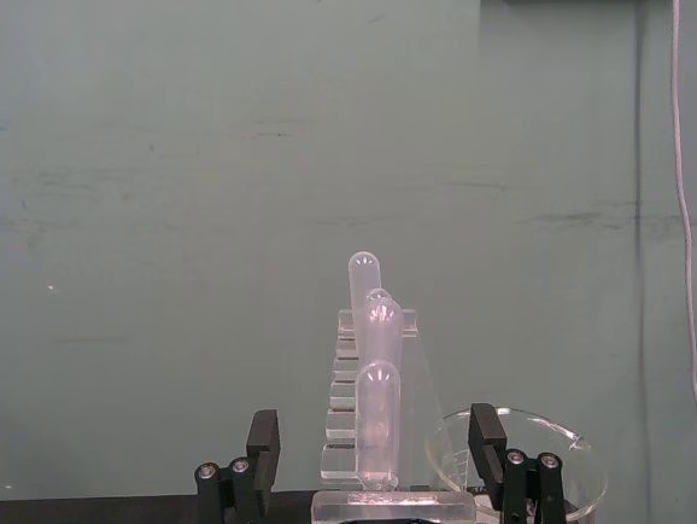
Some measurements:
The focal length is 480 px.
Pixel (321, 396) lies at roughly 78.8 centimeters from the camera.
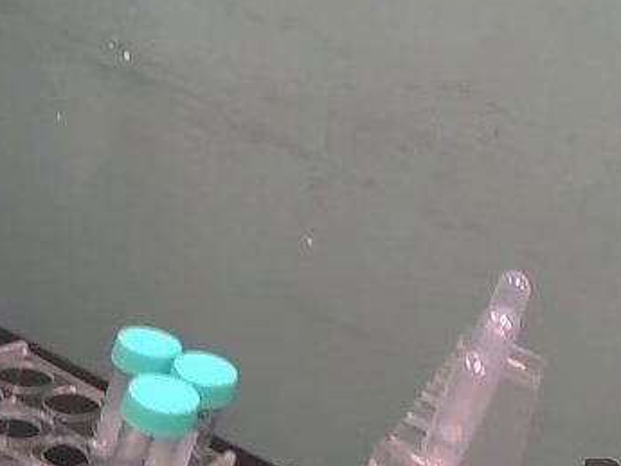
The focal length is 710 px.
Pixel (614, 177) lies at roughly 72.9 centimeters from the camera.
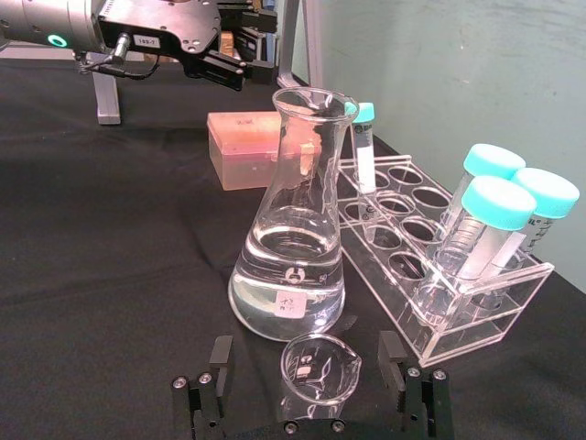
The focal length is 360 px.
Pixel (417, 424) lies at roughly 11.4 centimeters from the camera.
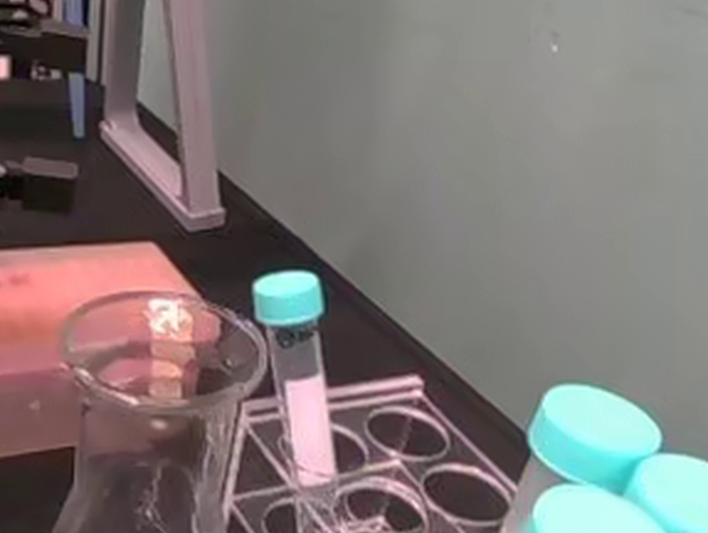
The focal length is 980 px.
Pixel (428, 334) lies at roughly 113.7 centimeters from the camera.
